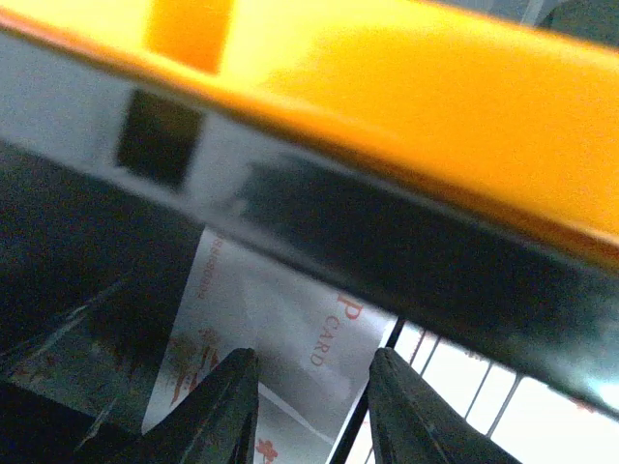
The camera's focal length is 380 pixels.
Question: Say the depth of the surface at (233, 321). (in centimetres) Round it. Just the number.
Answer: 11

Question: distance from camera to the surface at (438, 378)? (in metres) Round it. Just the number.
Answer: 0.10

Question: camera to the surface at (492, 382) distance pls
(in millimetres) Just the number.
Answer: 101

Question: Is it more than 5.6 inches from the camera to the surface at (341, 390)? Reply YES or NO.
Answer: NO

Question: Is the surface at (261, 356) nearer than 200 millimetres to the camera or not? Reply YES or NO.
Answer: YES

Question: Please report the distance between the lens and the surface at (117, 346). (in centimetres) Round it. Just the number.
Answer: 12

